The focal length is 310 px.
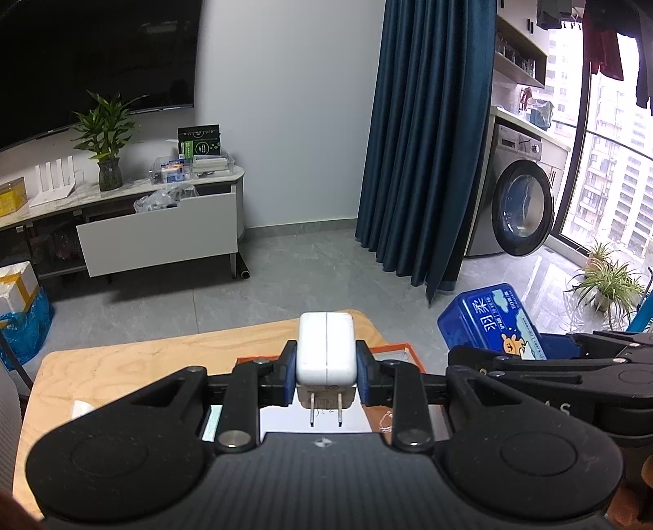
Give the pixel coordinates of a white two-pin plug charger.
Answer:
[325, 348]

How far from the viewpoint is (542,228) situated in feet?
3.156

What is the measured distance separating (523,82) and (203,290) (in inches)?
94.22

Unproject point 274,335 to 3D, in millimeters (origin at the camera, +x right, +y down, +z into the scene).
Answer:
(-70, 67, 389)

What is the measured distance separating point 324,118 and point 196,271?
82.9cm

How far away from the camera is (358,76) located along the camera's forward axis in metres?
1.100

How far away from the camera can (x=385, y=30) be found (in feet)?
3.073

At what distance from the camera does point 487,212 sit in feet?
4.247

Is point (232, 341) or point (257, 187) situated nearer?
point (232, 341)

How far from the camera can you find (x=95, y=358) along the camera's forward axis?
1.005 feet

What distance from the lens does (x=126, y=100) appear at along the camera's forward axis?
76.1cm

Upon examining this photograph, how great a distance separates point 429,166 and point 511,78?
150.4cm

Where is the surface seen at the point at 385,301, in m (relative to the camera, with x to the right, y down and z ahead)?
(0.206, 0.063, 1.059)

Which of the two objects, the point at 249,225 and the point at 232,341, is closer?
the point at 232,341

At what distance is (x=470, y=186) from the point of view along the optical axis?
829 mm

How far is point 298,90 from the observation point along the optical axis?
3.469 feet

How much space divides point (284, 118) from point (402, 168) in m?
0.518

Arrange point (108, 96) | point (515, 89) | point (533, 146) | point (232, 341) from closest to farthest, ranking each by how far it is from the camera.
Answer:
point (232, 341) → point (108, 96) → point (533, 146) → point (515, 89)
